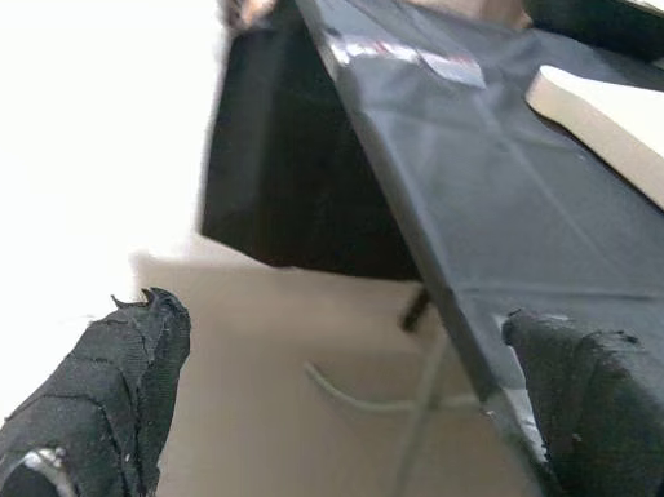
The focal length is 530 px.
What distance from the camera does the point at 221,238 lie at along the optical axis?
89.2 centimetres

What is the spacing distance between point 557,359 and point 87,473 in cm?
7.2

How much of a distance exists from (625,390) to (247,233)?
31.63 inches

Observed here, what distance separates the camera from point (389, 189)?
37.5 centimetres

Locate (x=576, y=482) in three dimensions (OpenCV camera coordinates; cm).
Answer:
(3.6, 3.5, 7.9)

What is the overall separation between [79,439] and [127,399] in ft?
0.037

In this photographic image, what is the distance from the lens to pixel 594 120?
0.507 m

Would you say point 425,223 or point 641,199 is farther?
point 641,199

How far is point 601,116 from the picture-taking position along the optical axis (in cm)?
50.3

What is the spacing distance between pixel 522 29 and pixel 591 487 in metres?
0.778

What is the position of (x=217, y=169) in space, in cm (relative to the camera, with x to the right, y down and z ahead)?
(-17.6, -12.1, 81.4)

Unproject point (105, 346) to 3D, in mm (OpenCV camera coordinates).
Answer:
(-33, 14, 75)

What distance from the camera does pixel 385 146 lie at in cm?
40.0

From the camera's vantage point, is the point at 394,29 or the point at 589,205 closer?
the point at 589,205

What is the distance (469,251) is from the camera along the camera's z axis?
0.333 meters

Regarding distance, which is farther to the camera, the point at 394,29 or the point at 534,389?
the point at 394,29

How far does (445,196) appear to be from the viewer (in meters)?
0.370

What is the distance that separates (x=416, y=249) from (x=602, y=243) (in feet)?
0.485

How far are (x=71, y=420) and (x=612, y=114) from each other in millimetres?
545

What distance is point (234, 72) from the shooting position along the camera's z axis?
0.713 m

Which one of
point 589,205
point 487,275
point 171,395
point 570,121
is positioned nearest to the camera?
point 171,395

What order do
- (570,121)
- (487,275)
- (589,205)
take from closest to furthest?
(487,275), (589,205), (570,121)

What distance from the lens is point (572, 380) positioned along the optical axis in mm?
83
